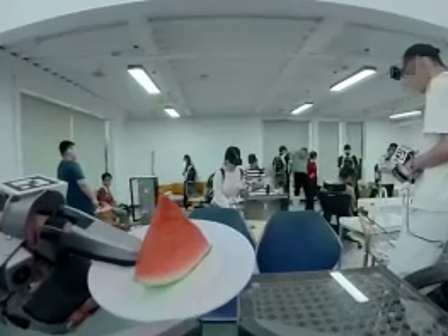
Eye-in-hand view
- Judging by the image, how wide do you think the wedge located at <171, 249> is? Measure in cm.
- 5.4 cm
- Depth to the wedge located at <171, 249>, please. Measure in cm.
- 21.7 cm
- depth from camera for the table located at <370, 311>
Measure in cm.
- 71.9 cm
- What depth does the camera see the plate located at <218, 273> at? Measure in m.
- 0.220 m
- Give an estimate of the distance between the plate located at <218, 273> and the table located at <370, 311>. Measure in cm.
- 75.2 cm
